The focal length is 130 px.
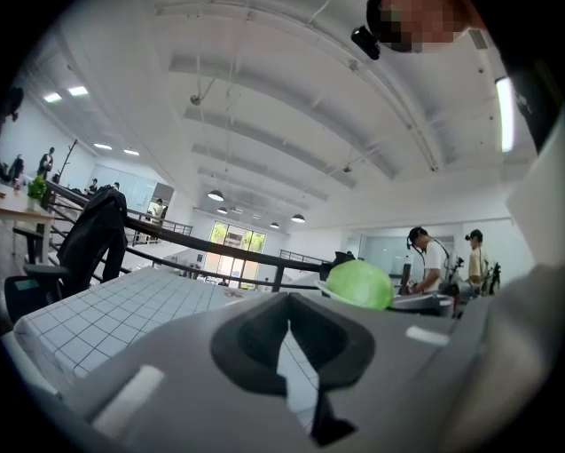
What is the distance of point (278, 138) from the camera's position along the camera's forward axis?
3058 millimetres

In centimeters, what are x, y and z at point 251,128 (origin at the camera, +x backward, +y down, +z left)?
(-288.4, -246.8, 78.4)

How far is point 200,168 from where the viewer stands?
461.8 centimetres

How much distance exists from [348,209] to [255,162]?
11.391 feet

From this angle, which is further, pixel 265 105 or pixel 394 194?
pixel 394 194

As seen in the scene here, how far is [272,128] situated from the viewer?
2781mm

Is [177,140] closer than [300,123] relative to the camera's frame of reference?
No

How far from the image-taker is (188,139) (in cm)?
324.3

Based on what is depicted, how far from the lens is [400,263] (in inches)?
146.34

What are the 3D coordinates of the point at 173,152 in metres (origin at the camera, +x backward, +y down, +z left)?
(-2.954, -2.147, 3.160)

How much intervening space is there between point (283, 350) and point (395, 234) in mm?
5566

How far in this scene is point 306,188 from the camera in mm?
4849

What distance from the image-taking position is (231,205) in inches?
238.67

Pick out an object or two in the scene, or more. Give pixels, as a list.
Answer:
- vegetable [358, 284]

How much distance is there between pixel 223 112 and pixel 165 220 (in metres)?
3.829

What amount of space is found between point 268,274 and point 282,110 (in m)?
5.943

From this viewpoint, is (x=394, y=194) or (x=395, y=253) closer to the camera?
(x=394, y=194)

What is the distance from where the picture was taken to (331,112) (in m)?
1.979
